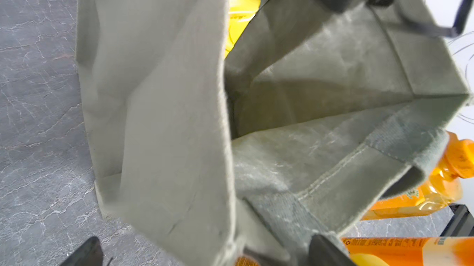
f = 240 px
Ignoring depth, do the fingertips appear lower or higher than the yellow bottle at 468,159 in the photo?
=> lower
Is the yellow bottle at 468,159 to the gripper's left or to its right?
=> right
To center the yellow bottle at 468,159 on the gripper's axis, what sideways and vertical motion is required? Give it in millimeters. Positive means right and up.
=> 268, -62
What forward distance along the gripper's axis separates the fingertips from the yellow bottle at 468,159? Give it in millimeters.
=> 129
